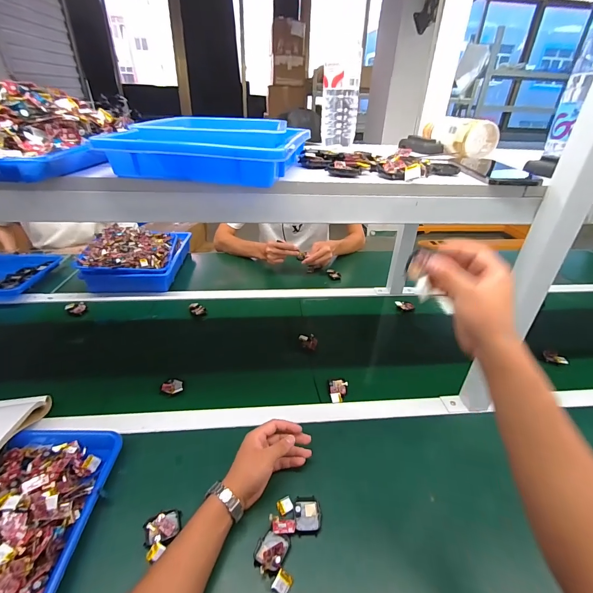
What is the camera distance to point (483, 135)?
59.1 cm

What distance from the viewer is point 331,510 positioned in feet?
1.537

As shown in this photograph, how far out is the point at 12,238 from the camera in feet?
4.084

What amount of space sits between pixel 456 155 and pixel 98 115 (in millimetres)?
611

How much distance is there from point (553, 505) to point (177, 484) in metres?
0.473

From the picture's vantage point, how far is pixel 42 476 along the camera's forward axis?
0.448 m

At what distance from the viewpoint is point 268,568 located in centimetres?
39.9

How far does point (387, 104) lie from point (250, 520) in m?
2.738

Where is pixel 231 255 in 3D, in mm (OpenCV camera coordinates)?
(-235, -149, 1183)

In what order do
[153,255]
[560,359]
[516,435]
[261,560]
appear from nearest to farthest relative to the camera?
[516,435] → [261,560] → [560,359] → [153,255]

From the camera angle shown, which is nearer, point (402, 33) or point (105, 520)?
point (105, 520)

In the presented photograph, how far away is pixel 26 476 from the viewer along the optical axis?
1.457ft

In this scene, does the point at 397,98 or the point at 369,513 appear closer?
the point at 369,513

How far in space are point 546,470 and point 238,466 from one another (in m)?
0.354

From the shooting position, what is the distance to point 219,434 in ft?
1.812

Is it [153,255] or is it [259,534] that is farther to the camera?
[153,255]

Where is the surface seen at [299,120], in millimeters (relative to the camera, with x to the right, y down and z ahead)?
(7, -497, 923)

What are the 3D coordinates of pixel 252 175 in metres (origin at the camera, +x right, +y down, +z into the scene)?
(-0.048, -0.134, 0.362)

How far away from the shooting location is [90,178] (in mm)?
388

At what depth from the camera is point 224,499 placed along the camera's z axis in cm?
42.1

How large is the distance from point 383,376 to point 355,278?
371mm

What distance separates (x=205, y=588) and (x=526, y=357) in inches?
17.17

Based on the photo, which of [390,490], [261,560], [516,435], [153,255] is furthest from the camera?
[153,255]
